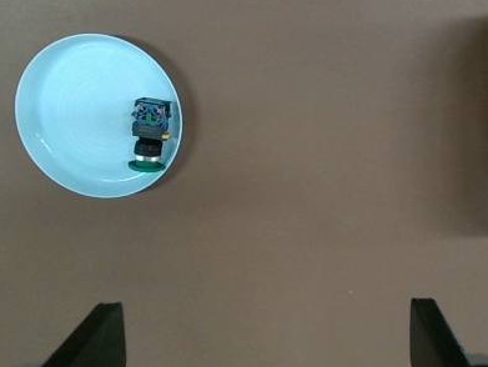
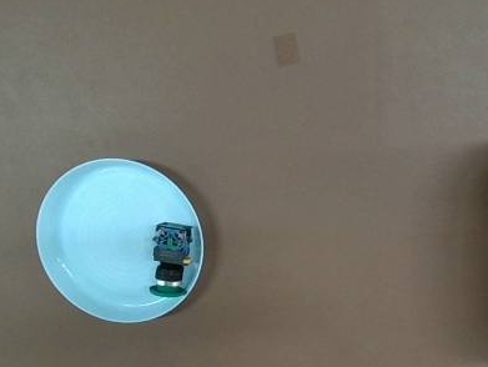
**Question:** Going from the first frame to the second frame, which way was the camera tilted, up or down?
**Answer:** up

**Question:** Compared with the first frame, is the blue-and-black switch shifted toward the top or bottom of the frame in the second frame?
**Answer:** bottom

